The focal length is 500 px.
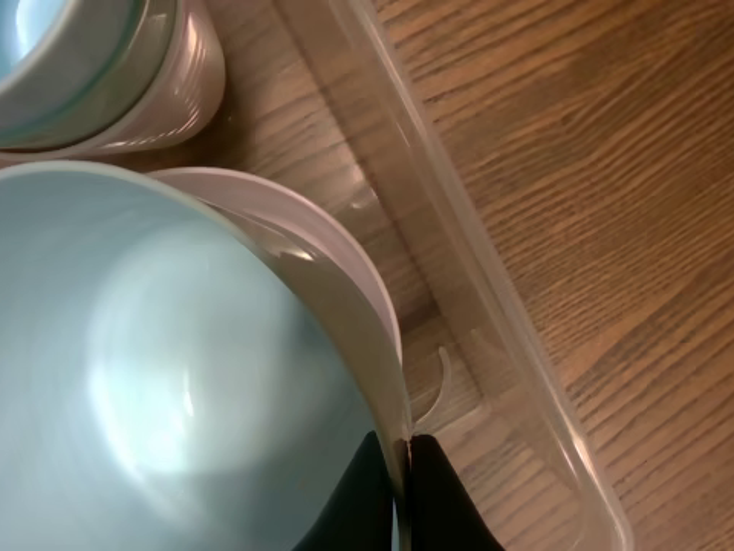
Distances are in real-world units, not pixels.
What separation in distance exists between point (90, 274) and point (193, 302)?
2.6 centimetres

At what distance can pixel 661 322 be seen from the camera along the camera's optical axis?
0.696 ft

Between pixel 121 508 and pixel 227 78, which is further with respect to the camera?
pixel 227 78

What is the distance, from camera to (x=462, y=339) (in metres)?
0.21

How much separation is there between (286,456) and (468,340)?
0.10 metres

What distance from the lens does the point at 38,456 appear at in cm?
13.8

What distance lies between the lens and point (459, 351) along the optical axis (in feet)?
0.70

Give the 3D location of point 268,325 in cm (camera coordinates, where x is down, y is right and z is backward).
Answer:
(1.4, -2.7, -14.0)

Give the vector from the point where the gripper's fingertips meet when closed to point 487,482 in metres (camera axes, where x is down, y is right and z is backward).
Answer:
(0.060, 0.049, -0.127)

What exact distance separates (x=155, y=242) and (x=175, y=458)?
6.3 centimetres

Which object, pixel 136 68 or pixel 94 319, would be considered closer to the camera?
pixel 136 68

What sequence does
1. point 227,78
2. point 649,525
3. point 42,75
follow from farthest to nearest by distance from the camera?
point 649,525 → point 227,78 → point 42,75

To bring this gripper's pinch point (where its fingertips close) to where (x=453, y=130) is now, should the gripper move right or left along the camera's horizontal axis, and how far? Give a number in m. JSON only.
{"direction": "right", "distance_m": 0.029}

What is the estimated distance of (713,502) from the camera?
22.4 cm

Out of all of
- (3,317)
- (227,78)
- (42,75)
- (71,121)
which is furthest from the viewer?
(227,78)

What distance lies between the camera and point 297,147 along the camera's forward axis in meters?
0.20

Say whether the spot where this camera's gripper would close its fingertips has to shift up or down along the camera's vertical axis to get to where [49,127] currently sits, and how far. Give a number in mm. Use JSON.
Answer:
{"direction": "up", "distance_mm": 64}

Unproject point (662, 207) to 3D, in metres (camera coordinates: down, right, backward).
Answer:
(-0.030, 0.129, -0.206)

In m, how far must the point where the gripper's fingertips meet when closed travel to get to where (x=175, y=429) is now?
0.08

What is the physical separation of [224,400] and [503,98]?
0.15 metres

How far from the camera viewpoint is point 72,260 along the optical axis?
132mm

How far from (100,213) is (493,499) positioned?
196mm

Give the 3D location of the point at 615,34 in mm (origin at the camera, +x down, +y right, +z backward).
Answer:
(-100, 103, -197)

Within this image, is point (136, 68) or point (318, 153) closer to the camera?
point (136, 68)

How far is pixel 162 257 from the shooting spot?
0.14m

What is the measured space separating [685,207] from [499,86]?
0.10 m

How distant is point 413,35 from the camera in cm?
19.7
